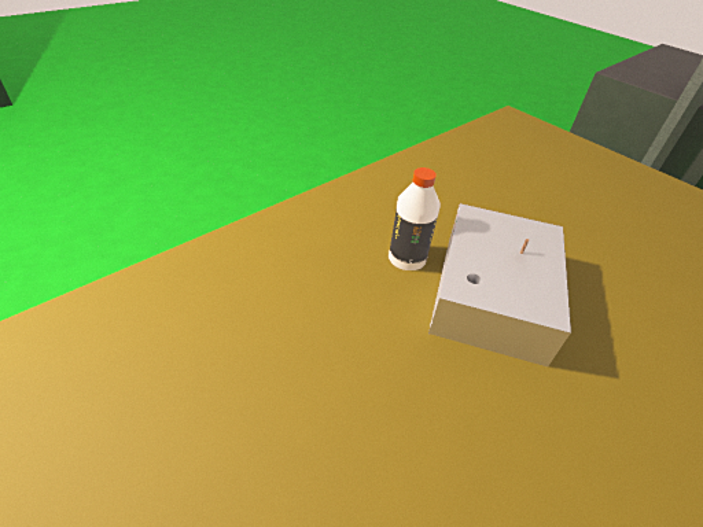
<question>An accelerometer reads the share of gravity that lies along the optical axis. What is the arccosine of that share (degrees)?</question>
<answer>around 46°</answer>
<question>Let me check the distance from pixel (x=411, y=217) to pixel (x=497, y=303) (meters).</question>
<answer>around 0.165 m</answer>
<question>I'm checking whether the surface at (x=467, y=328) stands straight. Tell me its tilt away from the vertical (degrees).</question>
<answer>around 0°</answer>
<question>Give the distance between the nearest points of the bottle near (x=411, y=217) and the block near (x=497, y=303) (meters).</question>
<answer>around 0.028 m</answer>
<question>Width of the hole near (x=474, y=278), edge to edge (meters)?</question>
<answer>around 0.019 m</answer>
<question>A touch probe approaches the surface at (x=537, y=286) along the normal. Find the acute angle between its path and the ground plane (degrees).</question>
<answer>around 90°</answer>
